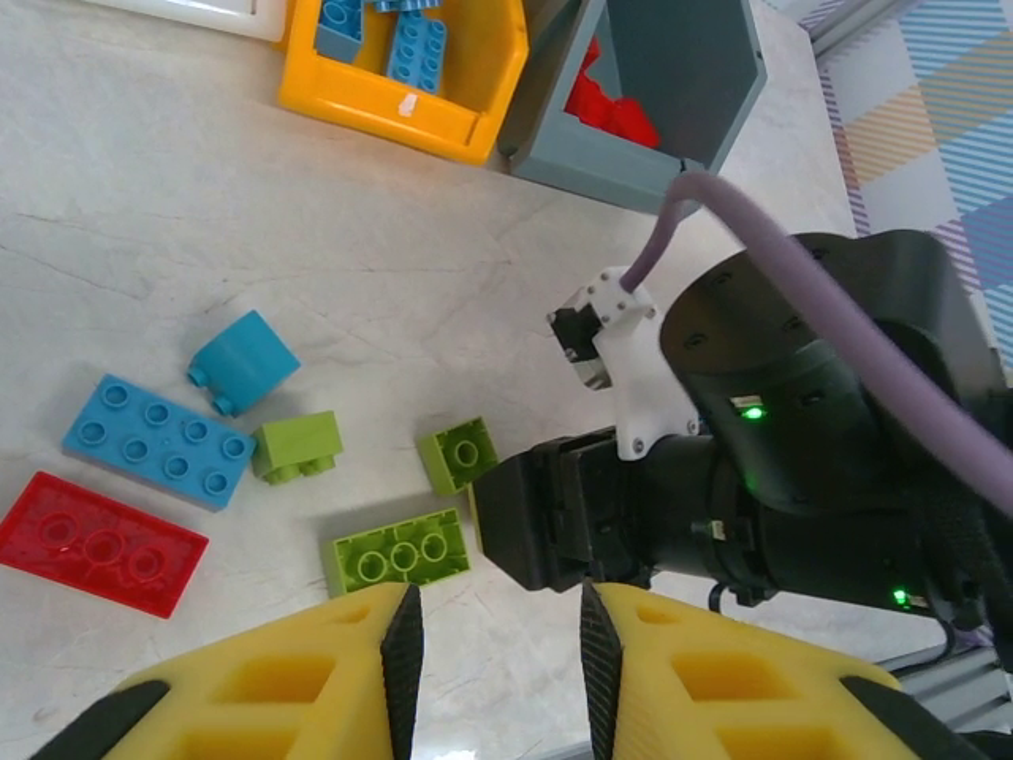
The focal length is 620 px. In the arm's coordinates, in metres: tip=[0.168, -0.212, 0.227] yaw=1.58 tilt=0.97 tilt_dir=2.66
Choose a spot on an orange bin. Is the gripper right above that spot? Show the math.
Orange bin: at (477, 98)
Spot straight below the gripper: (210, 614)
Gap right in the picture ≈ 0.094 m
Gap up in the picture ≈ 0.281 m
Picture right, in the arm's axes = (cos(yaw), sin(yaw)) = (cos(1.58), sin(1.58)) = (-0.009, 1.000)
Picture up, in the arm's axes = (-sin(yaw), cos(yaw)) = (-1.000, -0.009)
Move = gap right × picture right + gap up × picture up = 0.094 × (-0.009, 1.000) + 0.281 × (-1.000, -0.009) = (-0.282, 0.091) m
New position = tip + move = (0.168, -0.212) + (-0.282, 0.091) = (-0.114, -0.121) m
Length of the move = √((-0.282)² + 0.091²) = 0.296 m
Lined up (within 0.02 m)? 0.296 ≥ 0.02, so no
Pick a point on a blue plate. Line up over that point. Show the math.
Blue plate: at (157, 439)
Spot straight below the gripper: (210, 614)
Gap right in the picture ≈ -0.033 m
Gap up in the picture ≈ 0.065 m
Picture right, in the arm's axes = (cos(yaw), sin(yaw)) = (cos(1.58), sin(1.58)) = (-0.009, 1.000)
Picture up, in the arm's axes = (-sin(yaw), cos(yaw)) = (-1.000, -0.009)
Move = gap right × picture right + gap up × picture up = -0.033 × (-0.009, 1.000) + 0.065 × (-1.000, -0.009) = (-0.065, -0.034) m
New position = tip + move = (0.168, -0.212) + (-0.065, -0.034) = (0.103, -0.246) m
Length of the move = √((-0.065)² + (-0.034)²) = 0.073 m
Lined up before the move (within 0.02 m)? 0.073 ≥ 0.02, so no
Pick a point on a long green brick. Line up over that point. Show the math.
Long green brick: at (401, 553)
Spot straight below the gripper: (210, 614)
Gap right in the picture ≈ 0.077 m
Gap up in the picture ≈ 0.027 m
Picture right, in the arm's axes = (cos(yaw), sin(yaw)) = (cos(1.58), sin(1.58)) = (-0.009, 1.000)
Picture up, in the arm's axes = (-sin(yaw), cos(yaw)) = (-1.000, -0.009)
Move = gap right × picture right + gap up × picture up = 0.077 × (-0.009, 1.000) + 0.027 × (-1.000, -0.009) = (-0.028, 0.077) m
New position = tip + move = (0.168, -0.212) + (-0.028, 0.077) = (0.140, -0.135) m
Length of the move = √((-0.028)² + 0.077²) = 0.082 m
Lined up before the move (within 0.02 m)? 0.082 ≥ 0.02, so no
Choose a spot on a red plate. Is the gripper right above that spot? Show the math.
Red plate: at (98, 542)
Spot straight below the gripper: (210, 614)
Gap right in the picture ≈ -0.046 m
Gap up in the picture ≈ 0.025 m
Picture right, in the arm's axes = (cos(yaw), sin(yaw)) = (cos(1.58), sin(1.58)) = (-0.009, 1.000)
Picture up, in the arm's axes = (-sin(yaw), cos(yaw)) = (-1.000, -0.009)
Move = gap right × picture right + gap up × picture up = -0.046 × (-0.009, 1.000) + 0.025 × (-1.000, -0.009) = (-0.025, -0.046) m
New position = tip + move = (0.168, -0.212) + (-0.025, -0.046) = (0.143, -0.258) m
Length of the move = √((-0.025)² + (-0.046)²) = 0.052 m
Lined up (within 0.02 m)? 0.052 ≥ 0.02, so no
